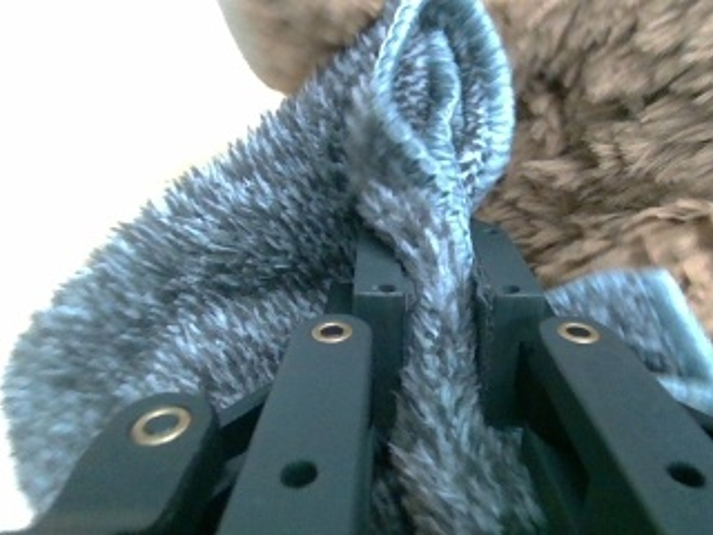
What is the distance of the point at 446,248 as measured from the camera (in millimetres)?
91

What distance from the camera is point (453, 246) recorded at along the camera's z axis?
0.299ft

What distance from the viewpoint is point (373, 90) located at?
3.82 inches

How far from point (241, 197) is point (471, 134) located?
0.180ft

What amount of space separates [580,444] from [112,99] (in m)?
0.20

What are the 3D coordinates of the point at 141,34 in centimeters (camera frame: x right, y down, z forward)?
(-9.0, -9.8, 21.1)

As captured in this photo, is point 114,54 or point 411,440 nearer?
point 411,440

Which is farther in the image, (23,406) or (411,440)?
(23,406)

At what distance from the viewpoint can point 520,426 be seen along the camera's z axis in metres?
0.08

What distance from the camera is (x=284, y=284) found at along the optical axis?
11.9 cm

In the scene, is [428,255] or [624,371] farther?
[428,255]

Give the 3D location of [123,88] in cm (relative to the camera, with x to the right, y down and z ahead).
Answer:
(-9.0, -7.0, 19.6)

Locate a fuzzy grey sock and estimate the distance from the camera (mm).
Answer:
[259,257], 117 mm

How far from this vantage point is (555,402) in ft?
0.21

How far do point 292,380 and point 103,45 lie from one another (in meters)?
0.20

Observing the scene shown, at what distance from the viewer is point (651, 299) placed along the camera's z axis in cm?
8.7

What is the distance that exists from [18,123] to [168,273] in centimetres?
11.5

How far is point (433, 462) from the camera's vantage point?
0.254 ft
